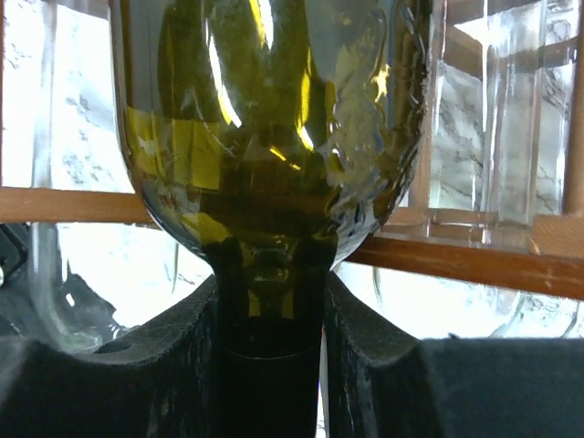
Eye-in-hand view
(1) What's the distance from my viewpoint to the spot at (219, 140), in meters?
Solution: It's roughly 0.082 meters from the lens.
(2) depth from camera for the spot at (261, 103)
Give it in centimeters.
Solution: 7.9 centimeters, roughly.
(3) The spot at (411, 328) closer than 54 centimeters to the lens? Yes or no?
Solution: yes
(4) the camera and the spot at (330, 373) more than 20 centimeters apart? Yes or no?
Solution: no
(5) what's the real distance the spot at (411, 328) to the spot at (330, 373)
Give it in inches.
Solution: I get 9.3 inches.
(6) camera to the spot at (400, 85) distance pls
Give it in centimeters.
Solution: About 8.9 centimeters.
